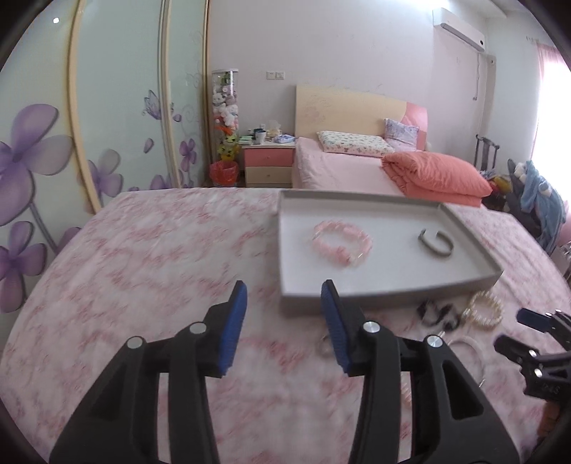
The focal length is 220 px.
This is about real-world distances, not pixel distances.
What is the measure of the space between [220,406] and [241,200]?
328mm

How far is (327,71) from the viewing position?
1.685 m

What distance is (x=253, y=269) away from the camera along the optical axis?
0.253 m

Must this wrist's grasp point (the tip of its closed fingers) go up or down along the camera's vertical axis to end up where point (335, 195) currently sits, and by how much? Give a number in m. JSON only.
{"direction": "up", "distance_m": 0.098}

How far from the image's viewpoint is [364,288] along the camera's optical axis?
0.231 metres

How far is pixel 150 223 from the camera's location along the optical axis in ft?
1.056

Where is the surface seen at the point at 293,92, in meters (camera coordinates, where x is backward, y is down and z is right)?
(-1.820, -1.369, 0.088)

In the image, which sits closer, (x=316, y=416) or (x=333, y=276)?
(x=316, y=416)

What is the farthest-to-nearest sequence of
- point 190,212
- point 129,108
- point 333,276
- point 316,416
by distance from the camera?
point 129,108 > point 190,212 > point 333,276 > point 316,416

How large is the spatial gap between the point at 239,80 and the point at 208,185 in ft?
3.644

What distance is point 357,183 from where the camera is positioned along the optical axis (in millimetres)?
1246

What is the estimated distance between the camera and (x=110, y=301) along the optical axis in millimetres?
190

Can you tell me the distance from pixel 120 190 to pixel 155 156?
39.6cm

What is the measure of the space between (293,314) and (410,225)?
0.269 meters

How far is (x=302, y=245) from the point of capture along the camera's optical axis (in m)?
0.288

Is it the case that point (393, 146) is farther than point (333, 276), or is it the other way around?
point (393, 146)

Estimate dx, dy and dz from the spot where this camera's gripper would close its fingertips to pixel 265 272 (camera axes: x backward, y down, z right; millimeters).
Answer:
(-120, 11, -22)

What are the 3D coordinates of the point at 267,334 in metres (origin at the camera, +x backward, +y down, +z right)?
(-0.186, 0.093, -0.016)

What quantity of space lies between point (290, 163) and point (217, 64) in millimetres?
1290

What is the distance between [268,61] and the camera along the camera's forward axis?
1623mm

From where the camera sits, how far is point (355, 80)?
1.726 meters

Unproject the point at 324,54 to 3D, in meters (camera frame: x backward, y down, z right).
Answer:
(-1.577, -1.729, 0.382)

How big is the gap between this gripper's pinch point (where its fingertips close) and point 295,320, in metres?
0.085

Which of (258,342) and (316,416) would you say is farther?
(258,342)

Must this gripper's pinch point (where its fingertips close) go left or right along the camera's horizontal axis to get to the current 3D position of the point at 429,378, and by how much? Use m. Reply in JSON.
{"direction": "right", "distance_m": 0.047}

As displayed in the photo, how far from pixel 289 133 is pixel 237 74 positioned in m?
0.820

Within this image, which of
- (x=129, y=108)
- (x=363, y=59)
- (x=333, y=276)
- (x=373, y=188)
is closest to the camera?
(x=333, y=276)
